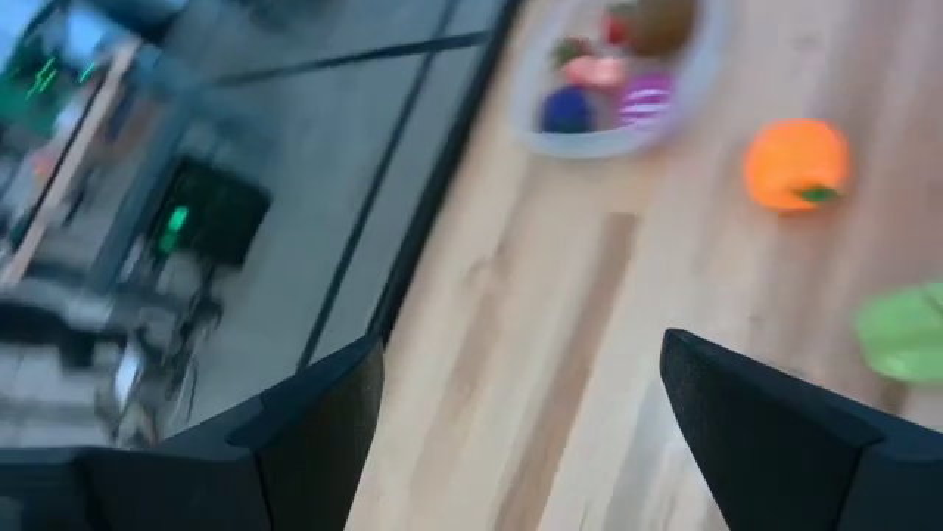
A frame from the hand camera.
[request] To push the orange toy fruit at pixel (797, 155) away from the gripper, which side of it should your hand go on, left or right, as seen from the camera?
[reply] left
[request] Reading the picture as a north-up map, is the orange toy fruit at pixel (797, 155) further north than the light green ridged toy fruit at pixel (899, 322)?
[reply] yes
